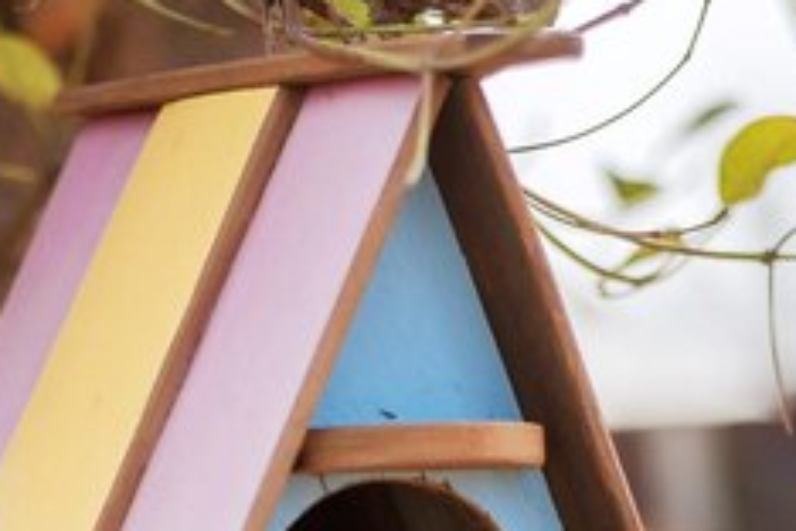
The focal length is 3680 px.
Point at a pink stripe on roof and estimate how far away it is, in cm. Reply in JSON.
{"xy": [205, 495], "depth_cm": 78.8}
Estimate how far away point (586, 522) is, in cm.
84.0
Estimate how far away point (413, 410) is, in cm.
82.3
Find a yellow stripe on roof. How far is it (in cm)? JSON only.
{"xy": [62, 471], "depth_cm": 84.1}
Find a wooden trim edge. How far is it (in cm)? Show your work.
Position in the image: (328, 66)
Edges: (56, 107), (579, 39)
Size in pixels = √((579 - 56)² + (107 - 39)²) = 527 px
Physical size ≈ 10.9 cm
Depth = focal length × physical size / size in pixels = 3680 × 10.9 / 527 = 76.1 cm
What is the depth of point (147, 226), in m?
0.853
